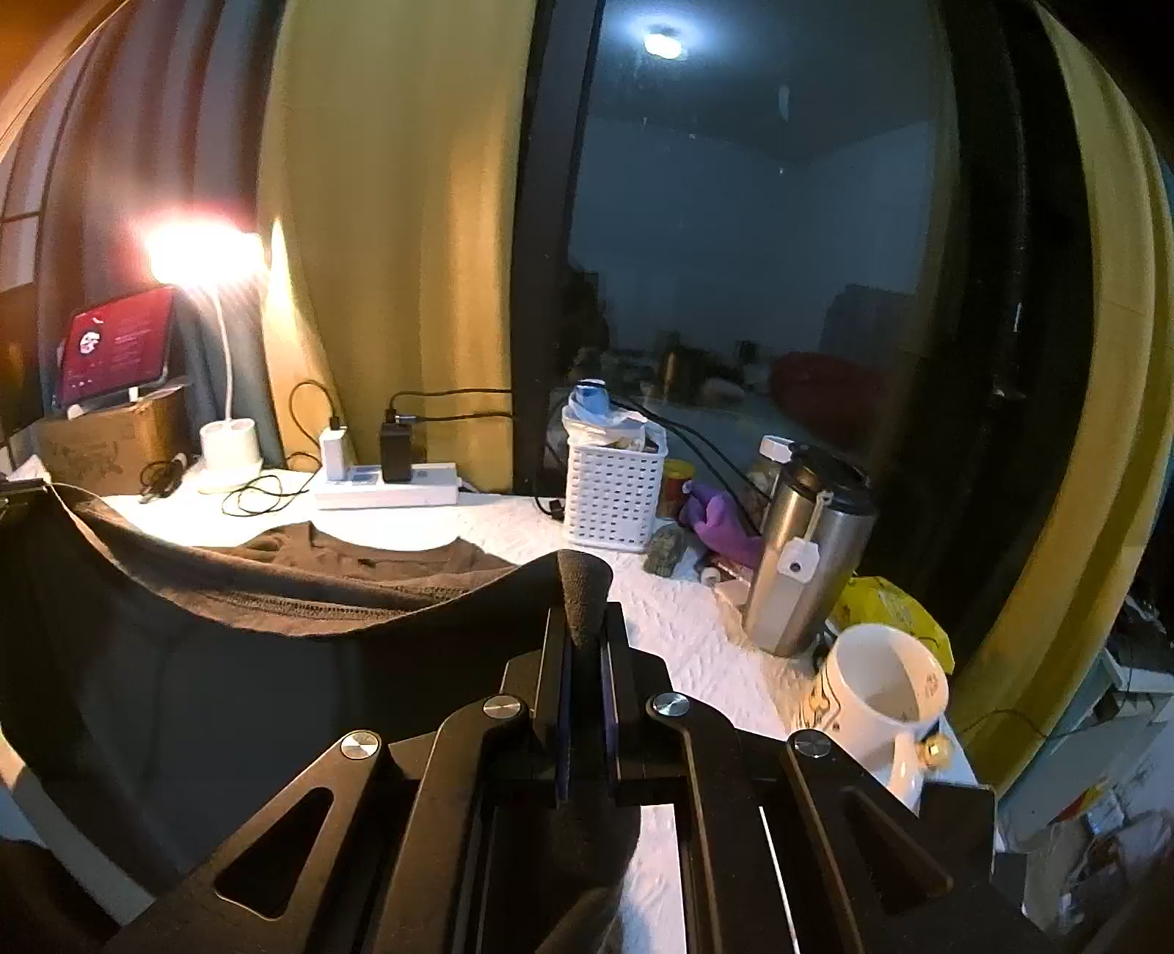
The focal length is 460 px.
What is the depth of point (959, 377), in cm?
65.6
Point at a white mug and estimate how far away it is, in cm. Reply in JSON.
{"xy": [878, 693], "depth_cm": 27.5}
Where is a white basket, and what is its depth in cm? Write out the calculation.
Pixel: (613, 488)
Edge pixels: (566, 490), (658, 496)
Size in pixels = √((658 - 566)² + (496 - 490)²) = 92 px
Actual size ≈ 9.2 cm
Depth = focal length · actual size / size in pixels = 460 · 9.2 / 92 = 46.0 cm
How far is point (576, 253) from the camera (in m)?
0.484
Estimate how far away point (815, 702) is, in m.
0.255
